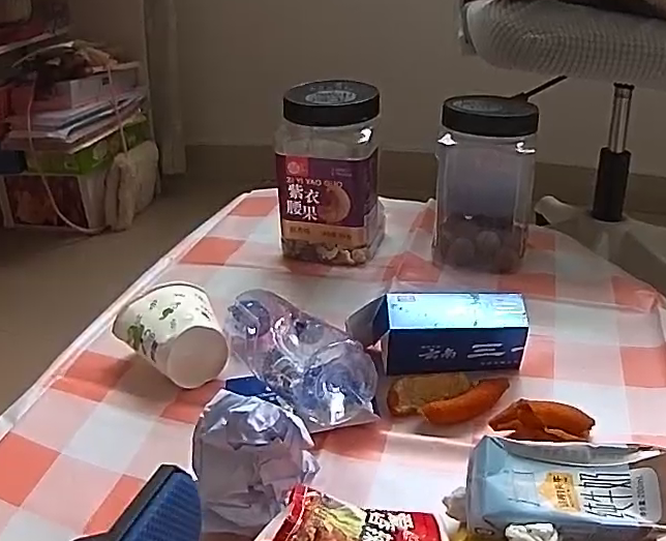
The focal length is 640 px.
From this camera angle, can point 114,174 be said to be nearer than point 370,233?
No

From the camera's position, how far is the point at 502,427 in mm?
409

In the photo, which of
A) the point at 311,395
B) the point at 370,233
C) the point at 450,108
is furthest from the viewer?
the point at 370,233

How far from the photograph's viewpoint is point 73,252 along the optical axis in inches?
52.95

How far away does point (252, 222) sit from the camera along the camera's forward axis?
29.45 inches

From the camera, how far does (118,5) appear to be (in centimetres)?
142.4

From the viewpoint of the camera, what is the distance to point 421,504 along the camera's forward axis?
0.369m

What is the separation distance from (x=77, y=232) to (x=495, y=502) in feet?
4.437

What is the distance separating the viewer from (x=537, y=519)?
298 millimetres

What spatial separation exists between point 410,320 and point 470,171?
0.199m

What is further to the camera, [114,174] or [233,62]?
[233,62]

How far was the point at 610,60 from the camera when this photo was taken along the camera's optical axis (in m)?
0.601

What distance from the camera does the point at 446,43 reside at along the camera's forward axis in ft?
4.529

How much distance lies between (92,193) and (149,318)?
1.015m

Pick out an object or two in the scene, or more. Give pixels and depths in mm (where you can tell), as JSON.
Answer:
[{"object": "clear jar", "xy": [484, 185]}, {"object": "light blue milk carton", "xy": [575, 490], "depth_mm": 314}, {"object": "blue box", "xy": [456, 333], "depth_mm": 451}, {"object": "labelled nut jar", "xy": [329, 175], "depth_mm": 600}, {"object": "crushed clear water bottle", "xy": [306, 356]}, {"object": "tipped paper cup", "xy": [172, 333], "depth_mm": 467}]

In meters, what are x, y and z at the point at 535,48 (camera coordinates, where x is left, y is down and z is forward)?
(-0.204, -0.236, 0.616)

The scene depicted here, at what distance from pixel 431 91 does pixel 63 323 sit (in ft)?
3.112

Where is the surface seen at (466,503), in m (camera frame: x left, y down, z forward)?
(-0.069, 0.125, 0.321)
